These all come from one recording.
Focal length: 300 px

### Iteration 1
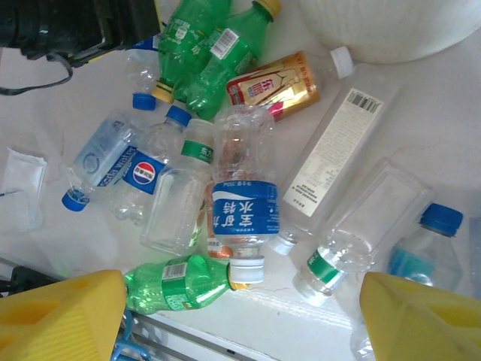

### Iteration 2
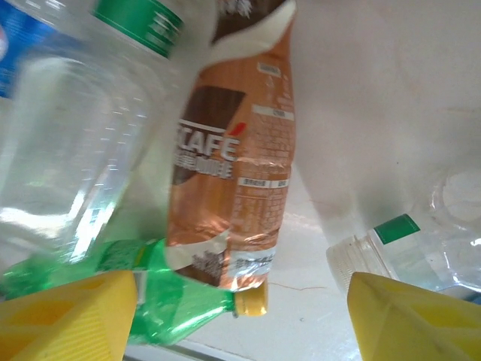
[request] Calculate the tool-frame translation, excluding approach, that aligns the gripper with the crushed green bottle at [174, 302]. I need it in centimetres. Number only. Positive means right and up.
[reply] (-4, -6)
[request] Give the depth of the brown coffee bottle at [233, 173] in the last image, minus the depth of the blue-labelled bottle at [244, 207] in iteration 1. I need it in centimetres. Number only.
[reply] -13
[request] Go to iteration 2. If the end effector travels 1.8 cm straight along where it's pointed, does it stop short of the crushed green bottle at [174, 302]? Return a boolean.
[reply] True
